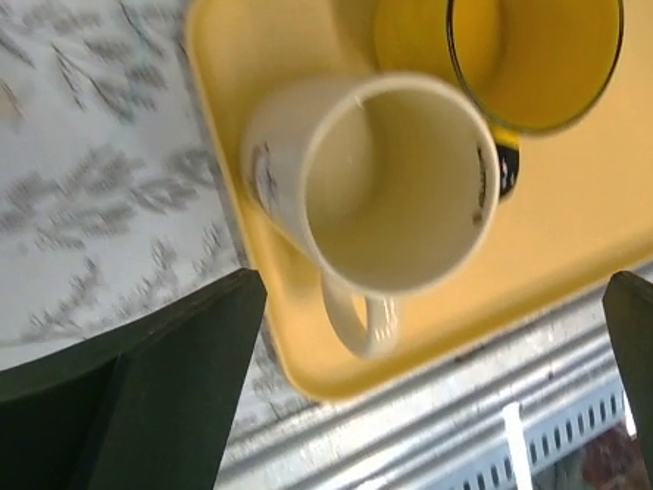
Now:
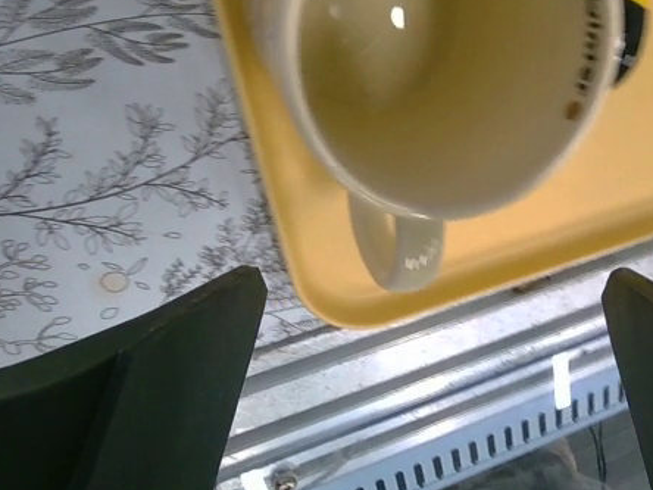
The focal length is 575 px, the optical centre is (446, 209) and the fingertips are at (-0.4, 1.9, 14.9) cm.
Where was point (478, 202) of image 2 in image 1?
[421, 283]
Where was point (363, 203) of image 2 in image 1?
[339, 292]
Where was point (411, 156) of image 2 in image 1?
[370, 257]
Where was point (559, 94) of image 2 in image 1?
[466, 209]
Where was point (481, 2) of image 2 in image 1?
[410, 149]
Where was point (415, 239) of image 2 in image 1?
[380, 314]
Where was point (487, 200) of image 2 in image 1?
[427, 282]
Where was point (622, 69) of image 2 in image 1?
[508, 188]
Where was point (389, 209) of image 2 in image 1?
[361, 292]
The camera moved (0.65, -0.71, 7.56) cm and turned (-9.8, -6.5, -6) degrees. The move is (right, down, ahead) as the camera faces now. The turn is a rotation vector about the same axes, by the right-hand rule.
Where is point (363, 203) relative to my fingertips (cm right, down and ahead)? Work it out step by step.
Match in image 1: (339, 292)
Lens distortion: small
Corrected for the turn = (339, 292) rotated by (9.8, 6.5, 6) degrees = (403, 185)
Disparity in x = 403 − 363 = 40 px
Pixels from centre = 403 − 446 = -43 px
Depth = (focal length × move right − pixels from centre × move ahead) ÷ disparity = (575 × 0.65 − (-43) × 7.56) ÷ 40 = (373.75 − (-325.08)) ÷ 40 = 698.83 ÷ 40 = 17.5 cm
Right of the camera = (x − centre x) × depth ÷ focal length = (363 − 446) × 17.5 ÷ 575 = -2.5 cm
Down from the camera = (y − centre y) × depth ÷ focal length = (203 − 209) × 17.5 ÷ 575 = -0.2 cm
From the fingertips = (right, down, depth) − fingertips = (-2.5, -0.2, 17.5) − (-0.4, 1.9, 14.9) = (-2.1, -2.1, 2.6) cm
Between the fingers? no
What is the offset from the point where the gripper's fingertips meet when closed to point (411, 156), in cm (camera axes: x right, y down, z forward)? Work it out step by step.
Match in image 1: (370, 257)
Lens distortion: small
Corrected for the turn = (370, 257) rotated by (9.8, 6.5, 6) degrees = (436, 154)
Disparity in x = 436 − 411 = 25 px
Pixels from centre = 436 − 446 = -10 px
Depth = (focal length × move right − pixels from centre × move ahead) ÷ disparity = (575 × 0.65 − (-10) × 7.56) ÷ 25 = (373.75 − (-75.6)) ÷ 25 = 449.35 ÷ 25 = 18.0 cm
Right of the camera = (x − centre x) × depth ÷ focal length = (411 − 446) × 18.0 ÷ 575 = -1.1 cm
Down from the camera = (y − centre y) × depth ÷ focal length = (156 − 209) × 18.0 ÷ 575 = -1.7 cm
From the fingertips = (right, down, depth) − fingertips = (-1.1, -1.7, 18.0) − (-0.4, 1.9, 14.9) = (-0.7, -3.6, 3.1) cm
Between the fingers? no
